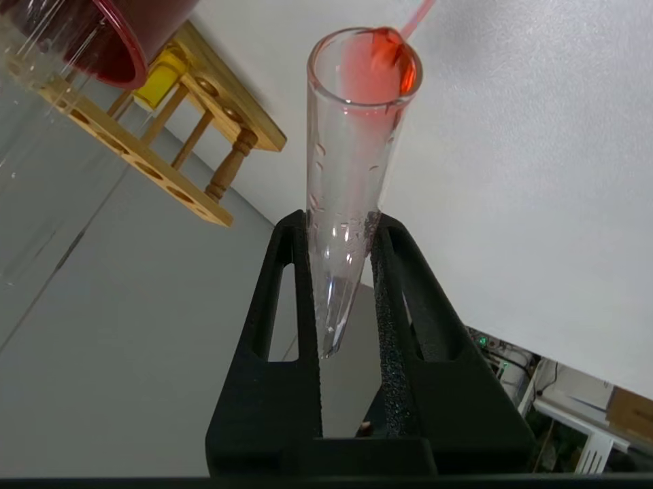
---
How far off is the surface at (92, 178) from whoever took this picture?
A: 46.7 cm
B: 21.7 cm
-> A: 46.7 cm
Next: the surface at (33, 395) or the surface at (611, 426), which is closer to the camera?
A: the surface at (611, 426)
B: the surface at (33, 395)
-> B: the surface at (33, 395)
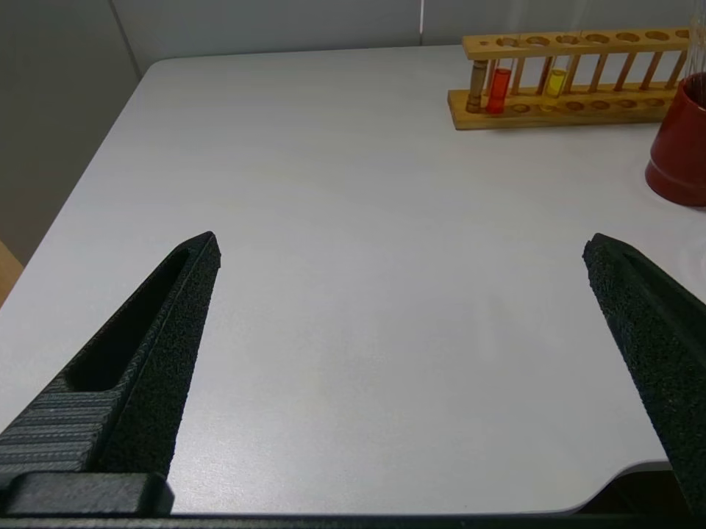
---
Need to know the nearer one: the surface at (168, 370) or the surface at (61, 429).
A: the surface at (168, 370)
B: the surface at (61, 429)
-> B: the surface at (61, 429)
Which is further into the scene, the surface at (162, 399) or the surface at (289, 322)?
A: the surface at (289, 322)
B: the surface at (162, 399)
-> A: the surface at (289, 322)
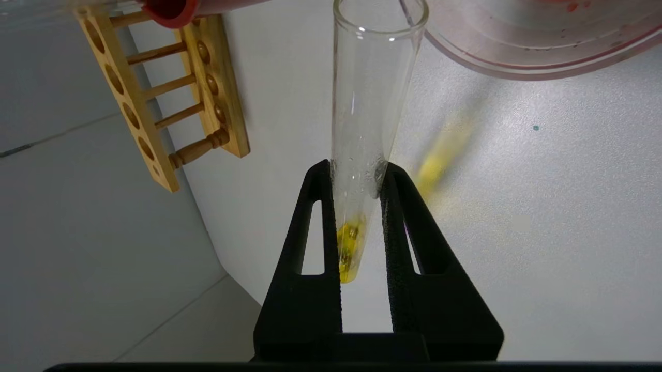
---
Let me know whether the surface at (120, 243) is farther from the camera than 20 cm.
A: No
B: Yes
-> B: Yes
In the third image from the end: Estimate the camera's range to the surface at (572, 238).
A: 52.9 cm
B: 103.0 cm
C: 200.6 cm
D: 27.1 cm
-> D: 27.1 cm
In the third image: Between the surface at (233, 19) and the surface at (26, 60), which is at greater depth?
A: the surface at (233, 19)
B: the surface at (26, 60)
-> B: the surface at (26, 60)
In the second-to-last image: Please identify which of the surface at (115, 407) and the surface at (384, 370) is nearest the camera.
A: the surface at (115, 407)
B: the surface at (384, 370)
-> A: the surface at (115, 407)
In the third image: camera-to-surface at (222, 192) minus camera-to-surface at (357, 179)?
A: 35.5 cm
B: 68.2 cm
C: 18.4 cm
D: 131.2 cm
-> A: 35.5 cm
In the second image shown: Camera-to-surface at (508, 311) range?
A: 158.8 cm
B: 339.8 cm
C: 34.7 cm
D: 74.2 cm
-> C: 34.7 cm
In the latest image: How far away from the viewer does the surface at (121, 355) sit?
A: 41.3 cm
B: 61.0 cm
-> B: 61.0 cm
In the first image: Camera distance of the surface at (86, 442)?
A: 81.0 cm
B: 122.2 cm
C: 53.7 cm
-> C: 53.7 cm
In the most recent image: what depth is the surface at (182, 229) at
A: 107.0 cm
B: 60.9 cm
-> B: 60.9 cm
